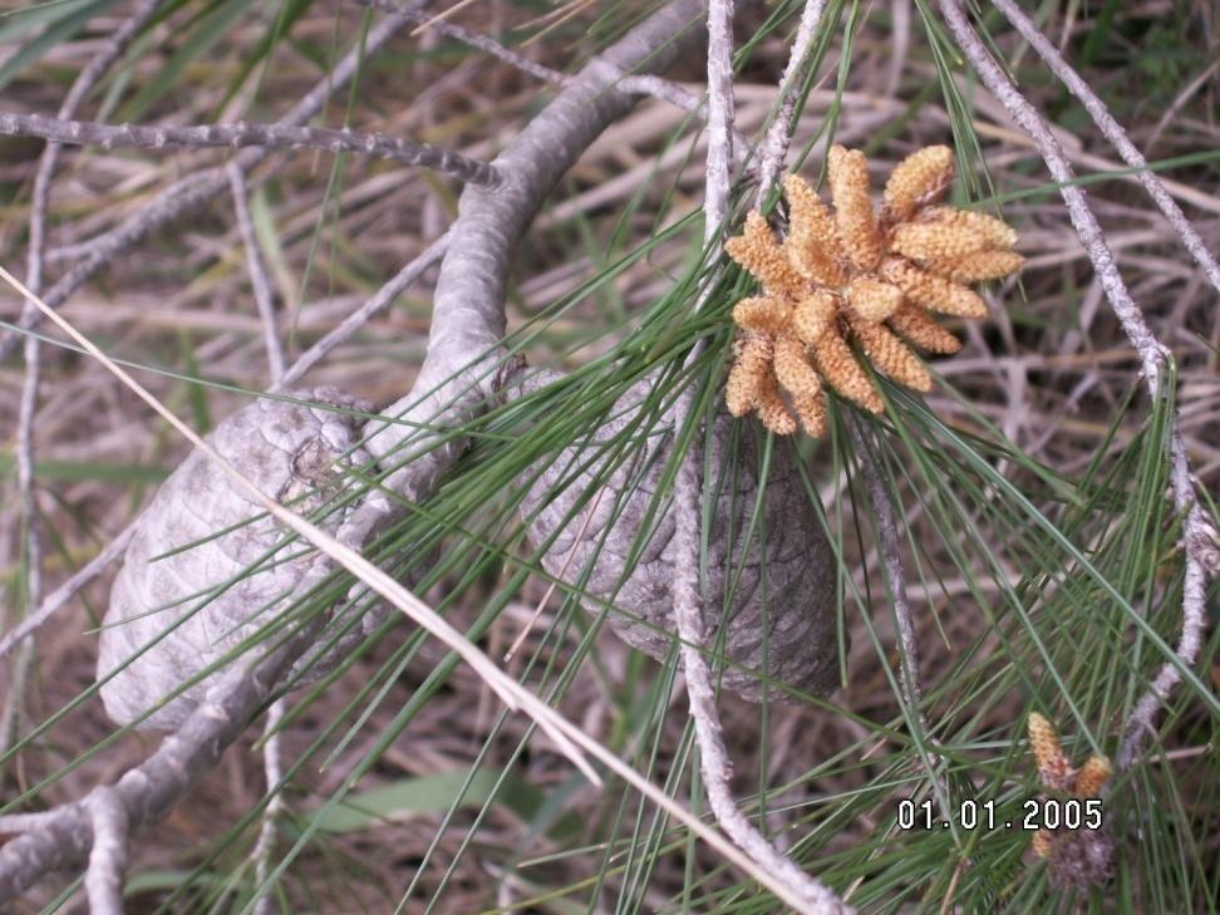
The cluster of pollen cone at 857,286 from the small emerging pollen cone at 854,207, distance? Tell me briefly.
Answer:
Around 1.2 cm.
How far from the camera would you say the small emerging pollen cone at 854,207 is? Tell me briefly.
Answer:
28.5 cm, roughly.
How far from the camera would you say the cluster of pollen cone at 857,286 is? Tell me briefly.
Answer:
Roughly 28.6 cm.
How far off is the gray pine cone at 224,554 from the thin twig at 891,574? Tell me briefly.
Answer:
Looks like 12.9 cm.
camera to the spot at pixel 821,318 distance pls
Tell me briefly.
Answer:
The spot at pixel 821,318 sits about 28.4 cm away.
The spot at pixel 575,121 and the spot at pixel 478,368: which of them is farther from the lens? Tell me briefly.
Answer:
My answer is the spot at pixel 575,121.
